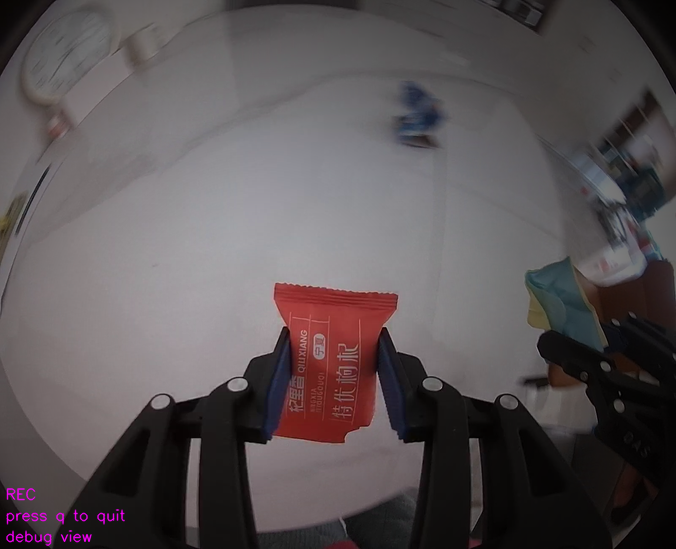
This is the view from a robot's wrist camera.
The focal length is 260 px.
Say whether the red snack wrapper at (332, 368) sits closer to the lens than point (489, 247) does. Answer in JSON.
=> {"answer": true}
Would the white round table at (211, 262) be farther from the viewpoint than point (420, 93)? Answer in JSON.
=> {"answer": false}
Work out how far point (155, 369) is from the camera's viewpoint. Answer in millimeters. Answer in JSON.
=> {"answer_mm": 155}
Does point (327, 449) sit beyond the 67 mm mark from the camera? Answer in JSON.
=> {"answer": true}
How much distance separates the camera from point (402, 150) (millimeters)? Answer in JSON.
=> {"answer_mm": 248}
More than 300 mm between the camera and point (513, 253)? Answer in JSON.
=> {"answer": false}
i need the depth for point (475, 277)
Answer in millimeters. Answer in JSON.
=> {"answer_mm": 206}
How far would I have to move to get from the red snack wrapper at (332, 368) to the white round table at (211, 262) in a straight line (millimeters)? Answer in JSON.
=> {"answer_mm": 140}
